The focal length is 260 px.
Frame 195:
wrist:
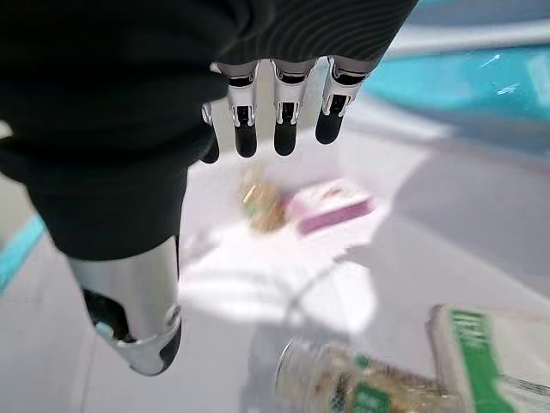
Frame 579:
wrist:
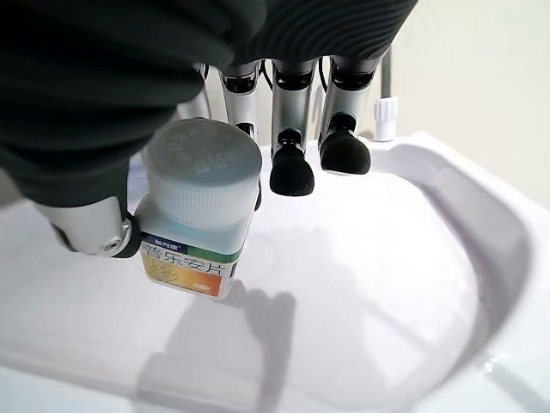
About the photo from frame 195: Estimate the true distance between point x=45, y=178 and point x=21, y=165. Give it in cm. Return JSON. {"answer_cm": 0.5}
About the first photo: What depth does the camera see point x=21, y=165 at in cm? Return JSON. {"answer_cm": 4.5}
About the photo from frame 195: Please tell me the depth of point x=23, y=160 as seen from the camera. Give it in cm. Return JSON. {"answer_cm": 4.5}
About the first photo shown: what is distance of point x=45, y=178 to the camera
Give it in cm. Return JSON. {"answer_cm": 4.6}
